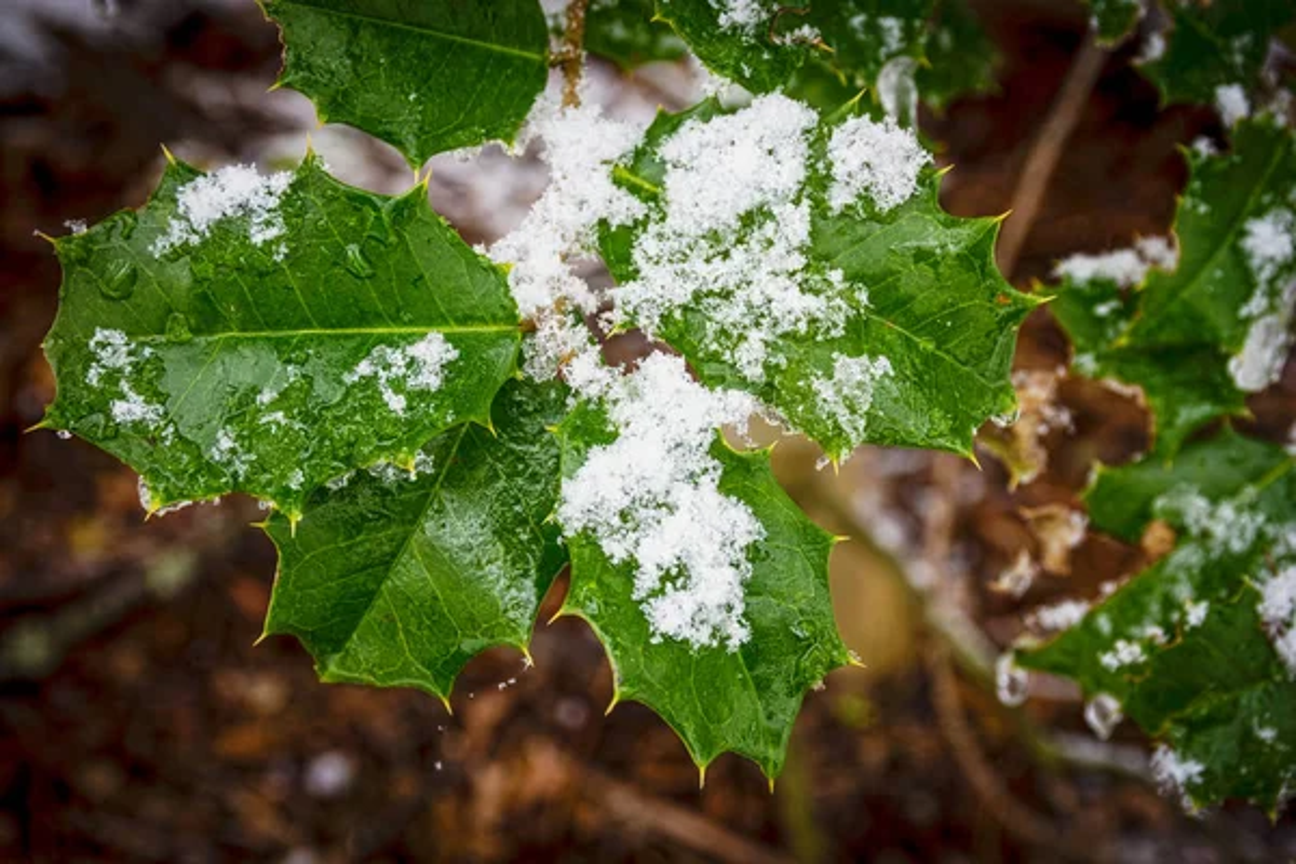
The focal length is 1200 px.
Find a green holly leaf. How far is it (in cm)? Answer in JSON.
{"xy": [273, 331], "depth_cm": 14.3}
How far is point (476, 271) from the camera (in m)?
0.148
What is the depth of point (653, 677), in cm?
14.1
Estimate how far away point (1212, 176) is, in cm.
19.4
